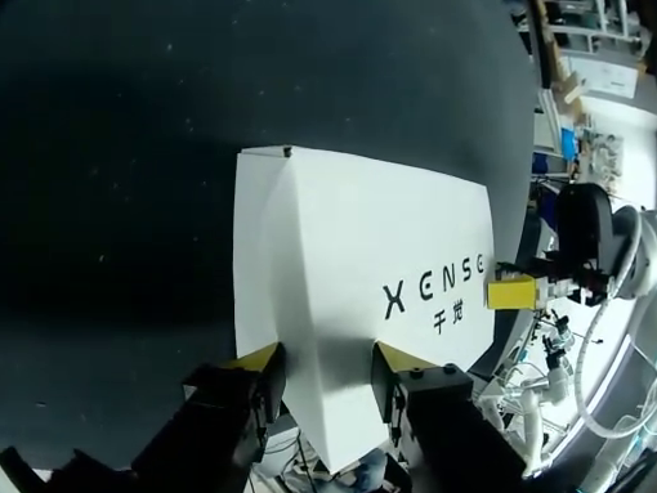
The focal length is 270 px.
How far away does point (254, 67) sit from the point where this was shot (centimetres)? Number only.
11.4
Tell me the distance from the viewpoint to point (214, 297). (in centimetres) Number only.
13.5
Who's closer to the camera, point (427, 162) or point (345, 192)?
point (345, 192)
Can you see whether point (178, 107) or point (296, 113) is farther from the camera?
point (296, 113)
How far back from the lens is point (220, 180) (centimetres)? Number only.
12.2
